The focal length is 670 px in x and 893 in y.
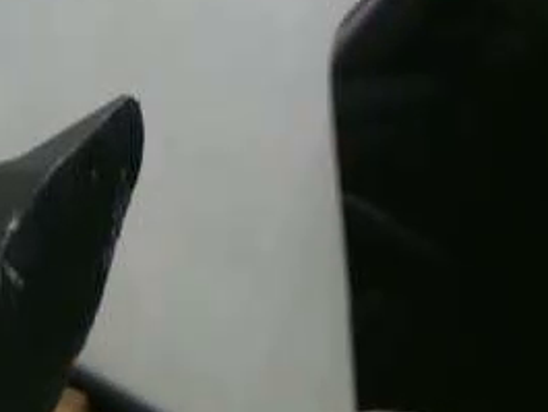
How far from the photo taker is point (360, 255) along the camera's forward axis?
0.442 m

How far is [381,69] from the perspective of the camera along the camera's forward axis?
38.2cm

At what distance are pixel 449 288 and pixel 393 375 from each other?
2.94 inches

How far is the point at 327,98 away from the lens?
0.482m

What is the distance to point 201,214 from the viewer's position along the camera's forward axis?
0.615 metres

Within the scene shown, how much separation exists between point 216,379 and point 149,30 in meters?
0.281

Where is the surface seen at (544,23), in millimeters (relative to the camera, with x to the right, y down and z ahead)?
(141, -71, 332)

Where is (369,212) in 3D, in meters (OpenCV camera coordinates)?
(0.061, 0.003, 0.425)

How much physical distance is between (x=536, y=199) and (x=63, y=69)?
1.492ft

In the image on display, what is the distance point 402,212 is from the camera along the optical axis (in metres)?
0.416

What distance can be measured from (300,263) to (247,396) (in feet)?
0.540

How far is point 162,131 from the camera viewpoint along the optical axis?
600mm

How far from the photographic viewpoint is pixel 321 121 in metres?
0.493

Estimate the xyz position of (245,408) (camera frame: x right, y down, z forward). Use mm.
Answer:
(-27, 149, 695)

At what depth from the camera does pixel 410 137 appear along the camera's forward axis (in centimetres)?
39.2

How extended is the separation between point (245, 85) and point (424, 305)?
0.190 metres

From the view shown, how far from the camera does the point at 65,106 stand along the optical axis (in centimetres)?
66.5

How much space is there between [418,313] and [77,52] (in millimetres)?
367
